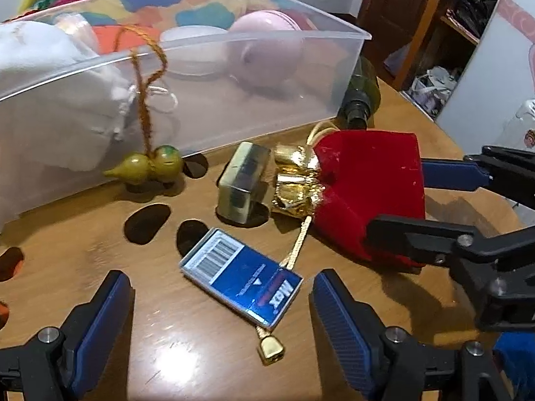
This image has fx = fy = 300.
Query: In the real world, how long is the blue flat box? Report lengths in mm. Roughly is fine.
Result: The length of the blue flat box is about 49 millimetres.
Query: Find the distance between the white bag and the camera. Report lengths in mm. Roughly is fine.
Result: From where the picture was taken, the white bag is about 95 millimetres away.
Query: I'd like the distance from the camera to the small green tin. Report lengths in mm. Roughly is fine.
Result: The small green tin lies at roughly 137 millimetres from the camera.
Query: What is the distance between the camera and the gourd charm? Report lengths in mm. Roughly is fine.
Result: The gourd charm lies at roughly 146 millimetres from the camera.
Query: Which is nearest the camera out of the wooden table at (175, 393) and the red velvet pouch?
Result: The nearer to the camera, of the wooden table and the red velvet pouch, is the wooden table.
